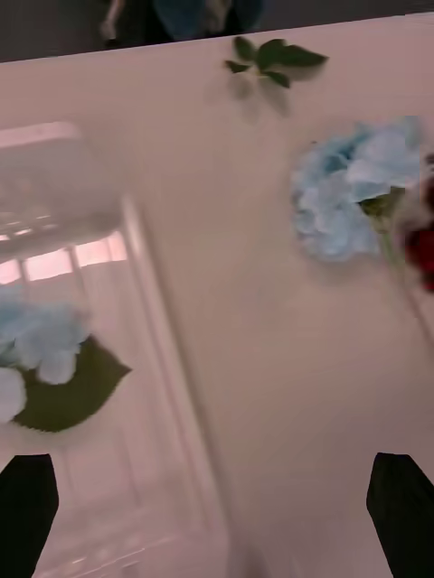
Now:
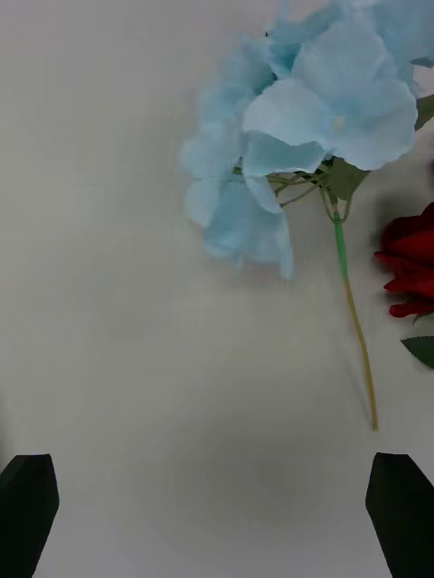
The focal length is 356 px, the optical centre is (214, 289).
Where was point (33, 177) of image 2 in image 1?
[200, 234]
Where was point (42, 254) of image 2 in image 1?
[210, 279]
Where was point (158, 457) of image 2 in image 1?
[304, 408]
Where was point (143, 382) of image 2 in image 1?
[285, 355]
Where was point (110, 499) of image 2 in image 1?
[278, 445]
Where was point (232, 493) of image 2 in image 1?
[359, 431]
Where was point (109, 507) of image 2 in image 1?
[278, 451]
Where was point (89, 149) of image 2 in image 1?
[228, 214]
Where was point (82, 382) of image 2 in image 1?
[247, 359]
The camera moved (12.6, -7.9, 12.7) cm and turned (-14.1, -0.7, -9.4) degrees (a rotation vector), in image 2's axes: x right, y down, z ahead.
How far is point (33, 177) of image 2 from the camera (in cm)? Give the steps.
In image 1: (200, 234)
Lens distortion: small
Corrected for the turn = (200, 234) rotated by (14.1, 0.7, 9.4) degrees = (221, 138)
Shift in x = 221 − 33 = 188 px
Pixels from centre = 221 − 214 = 7 px
Depth = (focal length × move right − pixels from centre × move ahead) / shift = (356 × 12.6 − 7 × 12.7) / 188 = (4485.6 − 88.9) / 188 = 4396.7 / 188 = 23.4 cm
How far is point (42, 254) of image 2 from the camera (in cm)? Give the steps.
In image 1: (210, 279)
Lens distortion: small
Corrected for the turn = (210, 279) rotated by (14.1, 0.7, 9.4) degrees = (223, 189)
Shift in x = 223 − 42 = 181 px
Pixels from centre = 223 − 214 = 9 px
Depth = (focal length × move right − pixels from centre × move ahead) / shift = (356 × 12.6 − 9 × 12.7) / 181 = (4485.6 − 114.3) / 181 = 4371.3 / 181 = 24.2 cm
